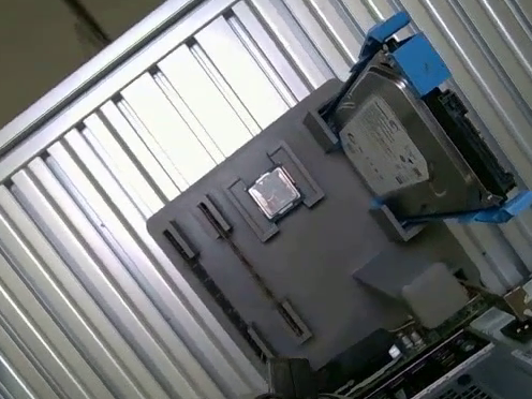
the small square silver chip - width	3 centimetres
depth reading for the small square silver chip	34 centimetres
